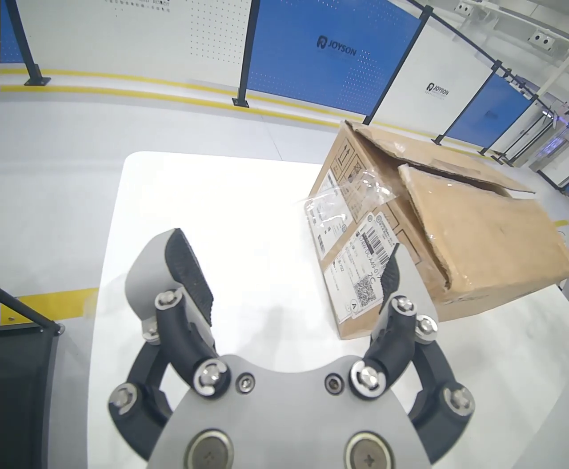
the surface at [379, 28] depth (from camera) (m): 1.639
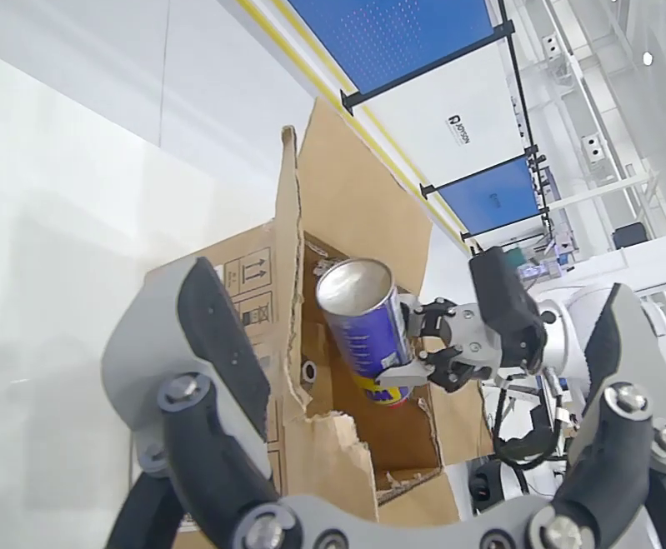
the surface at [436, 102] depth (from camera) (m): 2.601
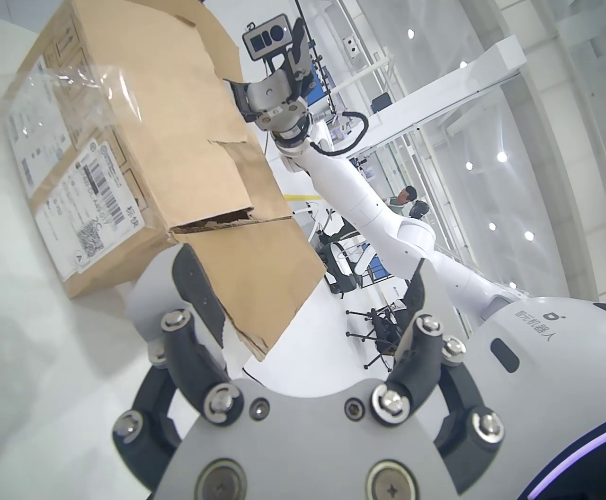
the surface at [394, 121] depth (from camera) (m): 5.849
